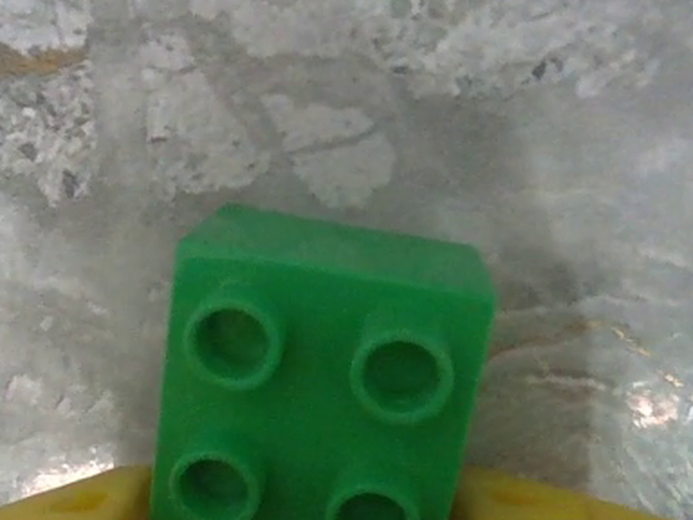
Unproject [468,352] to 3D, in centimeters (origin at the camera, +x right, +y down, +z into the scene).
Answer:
(1.2, 0.9, 7.0)

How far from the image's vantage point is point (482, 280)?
72mm

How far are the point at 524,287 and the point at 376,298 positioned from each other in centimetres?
2.6

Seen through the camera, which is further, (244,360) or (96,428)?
(96,428)

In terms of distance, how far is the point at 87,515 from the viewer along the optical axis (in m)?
0.074

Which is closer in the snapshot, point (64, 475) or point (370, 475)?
point (370, 475)

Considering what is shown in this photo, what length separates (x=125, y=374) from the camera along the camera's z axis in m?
0.094

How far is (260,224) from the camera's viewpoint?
80 millimetres

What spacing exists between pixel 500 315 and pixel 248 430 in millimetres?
34

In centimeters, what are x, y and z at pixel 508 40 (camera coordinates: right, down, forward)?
(1.8, -2.5, 7.9)

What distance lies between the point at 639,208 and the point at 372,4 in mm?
38

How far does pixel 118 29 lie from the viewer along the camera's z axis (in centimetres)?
8.2

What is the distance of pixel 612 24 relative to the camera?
0.078 meters

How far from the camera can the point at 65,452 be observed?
98 millimetres

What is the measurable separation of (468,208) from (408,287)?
2.1 centimetres

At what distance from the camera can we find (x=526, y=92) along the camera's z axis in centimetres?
8.1

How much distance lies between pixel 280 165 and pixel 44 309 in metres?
0.038

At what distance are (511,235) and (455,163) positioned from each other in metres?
0.011

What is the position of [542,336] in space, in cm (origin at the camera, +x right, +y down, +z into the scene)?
(2.4, 0.9, 8.8)

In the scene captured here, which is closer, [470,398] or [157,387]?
[470,398]

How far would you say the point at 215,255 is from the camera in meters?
0.068
